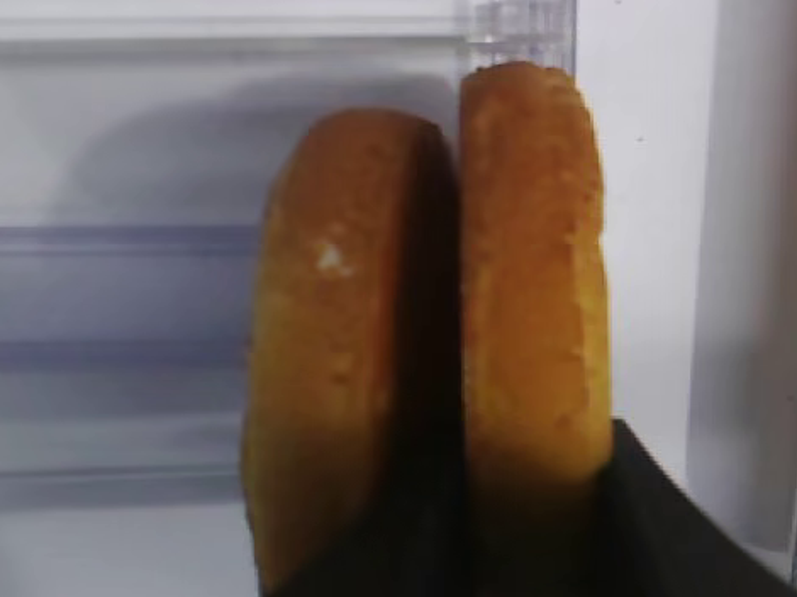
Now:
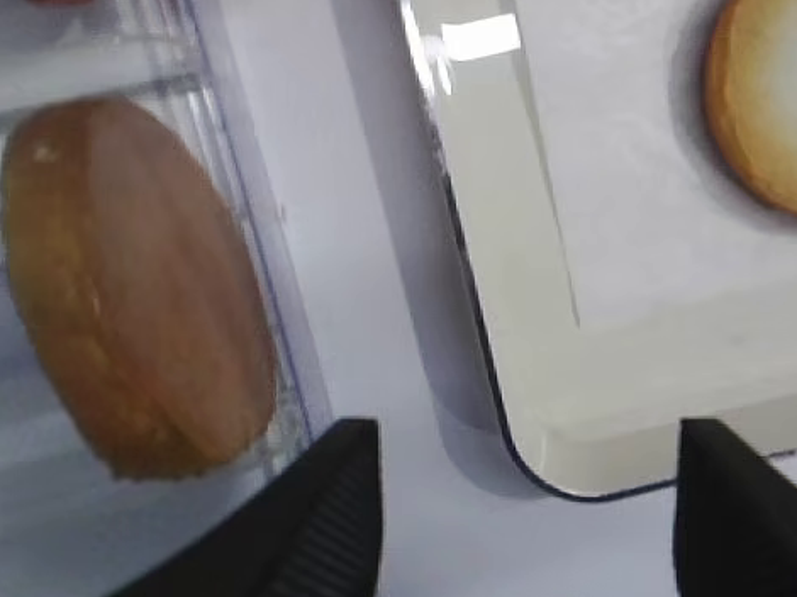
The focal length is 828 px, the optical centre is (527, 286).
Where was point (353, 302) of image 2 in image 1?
[624, 358]
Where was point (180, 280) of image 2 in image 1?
hidden
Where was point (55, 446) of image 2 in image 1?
[229, 443]
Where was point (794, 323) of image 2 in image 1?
out of view
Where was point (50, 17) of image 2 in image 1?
out of view
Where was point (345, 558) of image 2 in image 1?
on the gripper
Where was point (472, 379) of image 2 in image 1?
[739, 475]
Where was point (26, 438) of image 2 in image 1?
[196, 427]
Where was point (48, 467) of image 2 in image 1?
[216, 463]
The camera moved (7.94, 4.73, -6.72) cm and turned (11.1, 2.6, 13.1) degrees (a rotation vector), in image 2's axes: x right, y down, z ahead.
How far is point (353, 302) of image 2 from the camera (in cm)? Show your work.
Same point in image 1: (624, 358)
Lens distortion: small
Without the rotation = (624, 358) rotated by (-11.1, -2.6, -13.1) degrees = (622, 502)
Disparity in x = 622 − 353 = 269 px
Pixels from centre = 622 − 527 = 95 px
Depth = (focal length × move right − pixels from centre × move ahead) / disparity = (828 × 7.94 − 95 × (-6.72)) / 269 = (6574.32 − (-638.4)) / 269 = 7212.72 / 269 = 26.8 cm
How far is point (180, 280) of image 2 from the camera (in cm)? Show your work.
Same point in image 1: hidden, so can't triangulate
Depth by eye ≈ 19.6 cm
